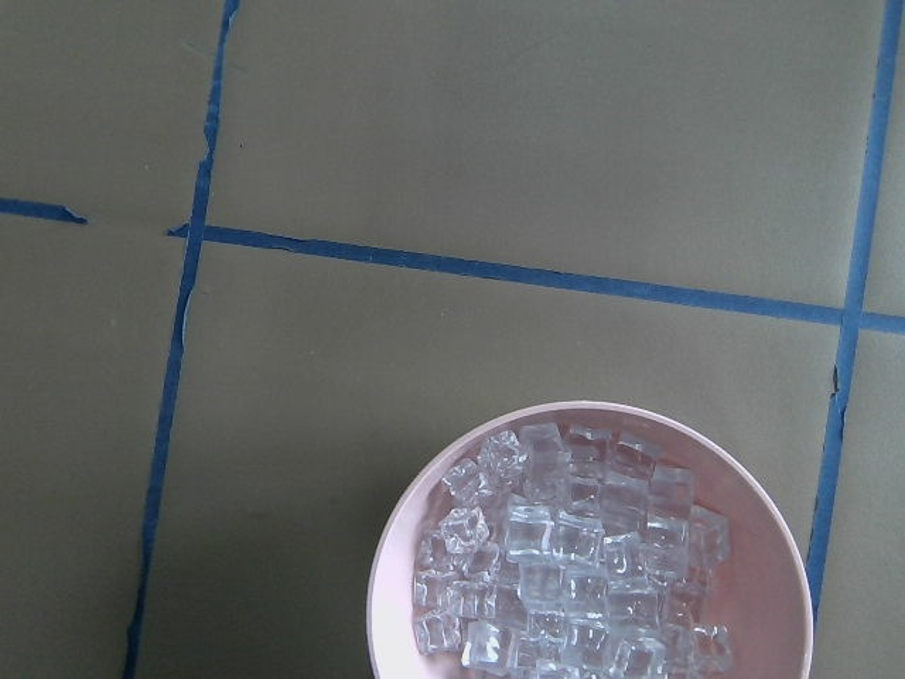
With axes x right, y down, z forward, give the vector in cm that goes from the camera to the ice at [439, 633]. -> [-0.8, 15.8, 35.0]
